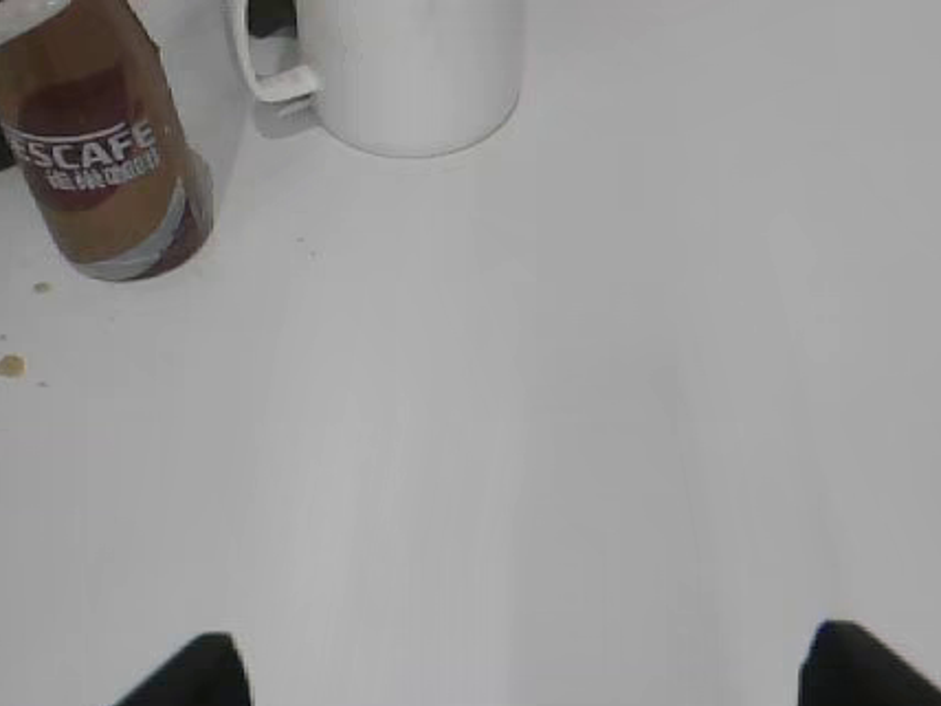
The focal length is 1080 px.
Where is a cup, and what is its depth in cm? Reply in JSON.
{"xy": [407, 78], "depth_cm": 39.5}
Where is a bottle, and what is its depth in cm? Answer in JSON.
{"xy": [75, 78], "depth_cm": 32.3}
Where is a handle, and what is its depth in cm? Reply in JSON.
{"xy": [295, 86], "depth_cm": 40.7}
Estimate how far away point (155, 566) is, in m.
0.315
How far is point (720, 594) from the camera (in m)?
0.308
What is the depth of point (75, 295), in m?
0.380
